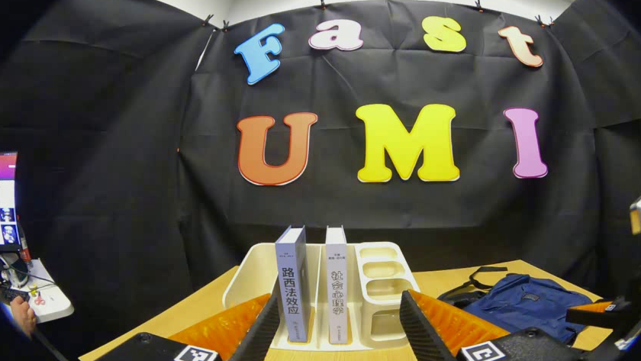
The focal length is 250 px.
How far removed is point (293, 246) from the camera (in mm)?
355

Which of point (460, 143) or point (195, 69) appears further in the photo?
point (195, 69)

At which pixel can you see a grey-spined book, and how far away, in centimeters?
(291,282), 35.1 centimeters

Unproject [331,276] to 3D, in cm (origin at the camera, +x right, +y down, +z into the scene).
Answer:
(1.5, 16.7, 34.4)

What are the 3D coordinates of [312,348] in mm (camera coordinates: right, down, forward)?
(-21, 326, 322)

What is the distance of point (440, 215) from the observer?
2.295ft

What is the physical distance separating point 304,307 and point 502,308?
396 millimetres

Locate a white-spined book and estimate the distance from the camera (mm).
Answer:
(336, 283), 343 mm

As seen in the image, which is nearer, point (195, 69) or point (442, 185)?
point (442, 185)

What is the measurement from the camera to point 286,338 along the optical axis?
350mm

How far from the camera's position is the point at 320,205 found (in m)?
0.786

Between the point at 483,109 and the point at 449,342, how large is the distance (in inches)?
34.47

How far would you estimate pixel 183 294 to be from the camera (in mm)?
780

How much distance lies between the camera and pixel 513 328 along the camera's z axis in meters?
0.237

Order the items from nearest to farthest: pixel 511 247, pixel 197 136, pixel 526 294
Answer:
pixel 526 294
pixel 511 247
pixel 197 136

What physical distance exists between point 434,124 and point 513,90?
40.0 cm

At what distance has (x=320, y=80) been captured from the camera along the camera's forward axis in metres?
0.842

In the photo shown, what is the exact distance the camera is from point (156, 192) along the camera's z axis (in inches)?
29.97

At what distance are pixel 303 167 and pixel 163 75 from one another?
2.459 feet

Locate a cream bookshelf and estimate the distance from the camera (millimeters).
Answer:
[384, 282], 389 millimeters
